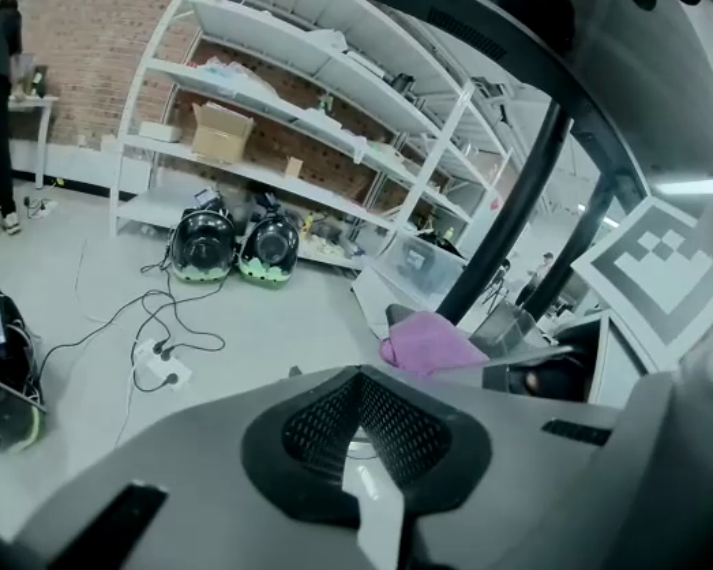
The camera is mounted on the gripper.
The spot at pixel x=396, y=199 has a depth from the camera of 224 centimetres.
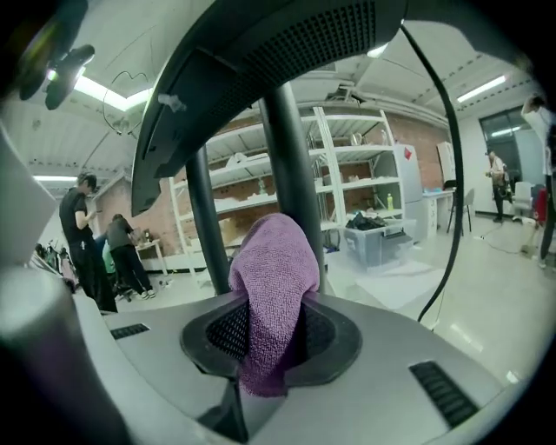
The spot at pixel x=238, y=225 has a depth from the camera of 214 centimetres.
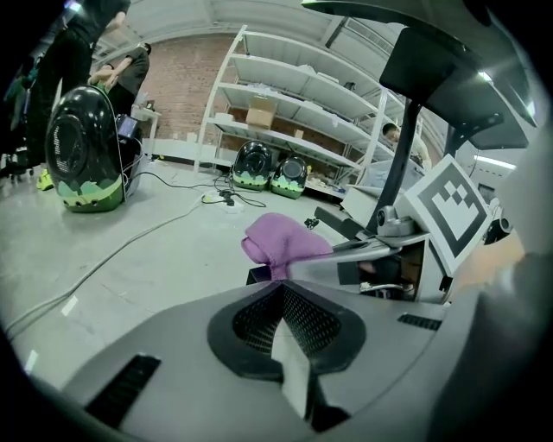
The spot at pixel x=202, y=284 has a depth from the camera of 22 centimetres.
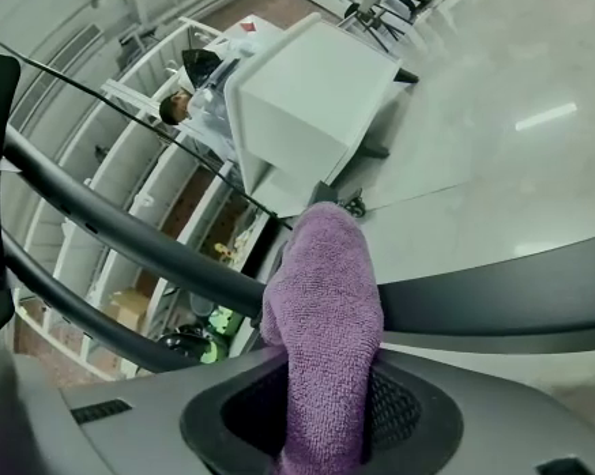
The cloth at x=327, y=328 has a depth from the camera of 8 centimetres.
